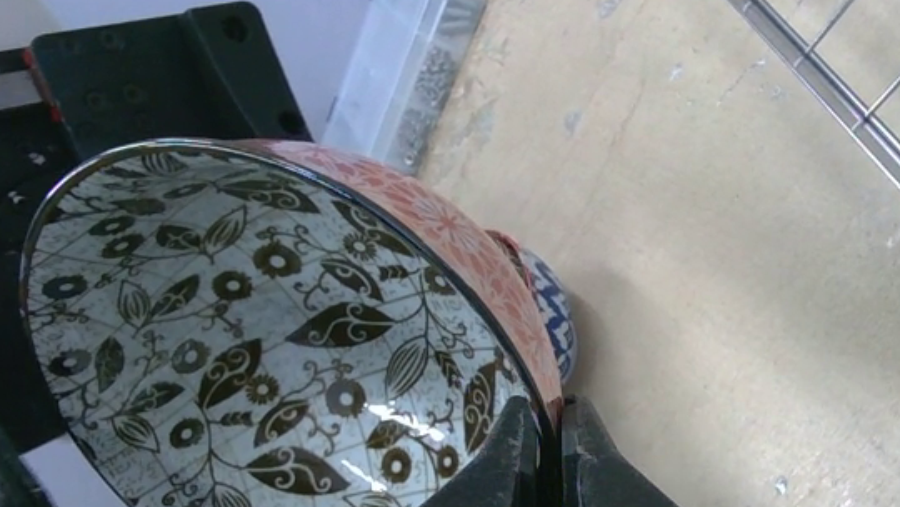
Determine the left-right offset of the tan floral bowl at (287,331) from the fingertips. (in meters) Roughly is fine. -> Left: 0.06 meters.
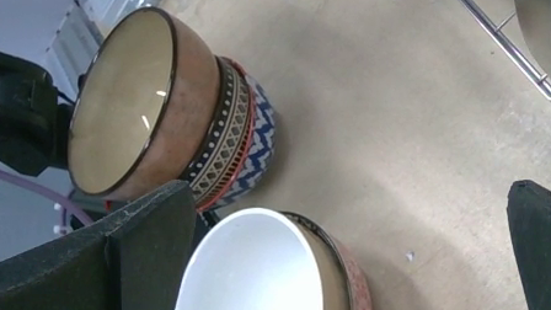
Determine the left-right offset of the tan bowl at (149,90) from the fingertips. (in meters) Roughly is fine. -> Left: 0.15 meters.
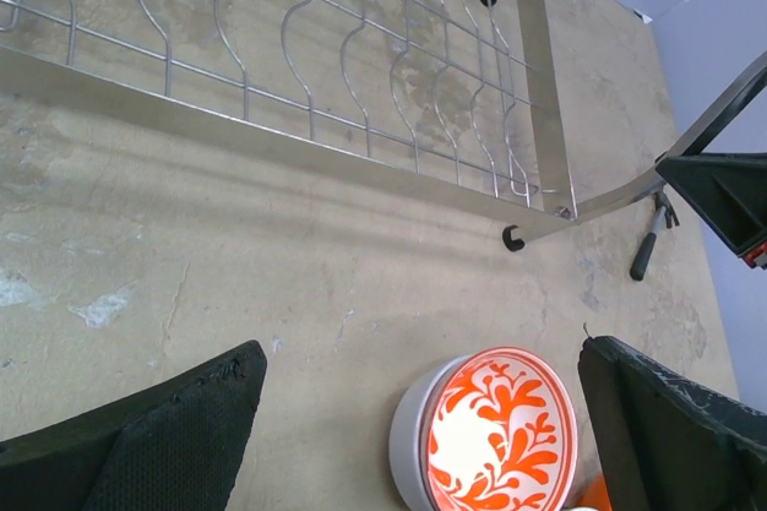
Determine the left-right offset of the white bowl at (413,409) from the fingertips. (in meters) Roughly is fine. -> Left: 0.02 meters.
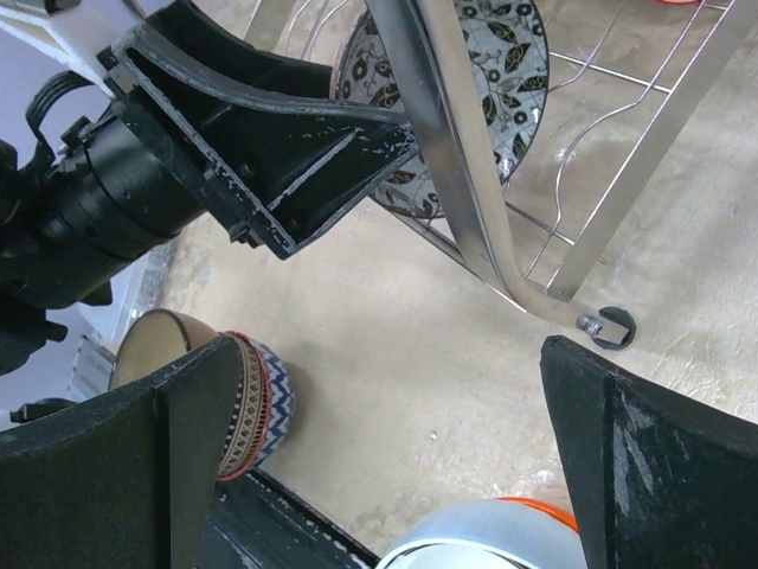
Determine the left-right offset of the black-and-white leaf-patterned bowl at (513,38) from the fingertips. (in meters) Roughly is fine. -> Right: 0.06 meters.
